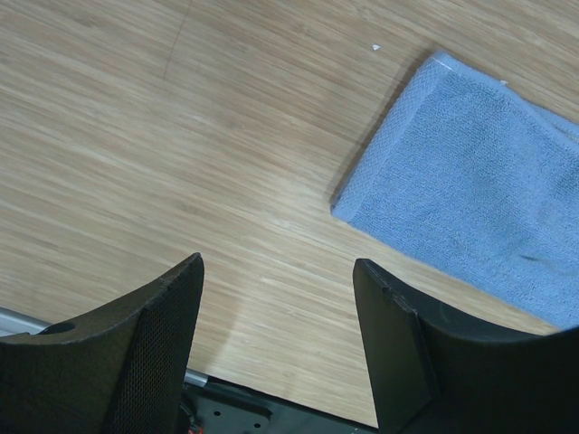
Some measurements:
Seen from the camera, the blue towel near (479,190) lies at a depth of twenty-four centimetres.
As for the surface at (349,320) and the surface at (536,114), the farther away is the surface at (349,320).
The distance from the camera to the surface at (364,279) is thirteen centimetres.
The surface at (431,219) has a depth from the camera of twenty-five centimetres.
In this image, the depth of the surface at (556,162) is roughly twenty-three centimetres.
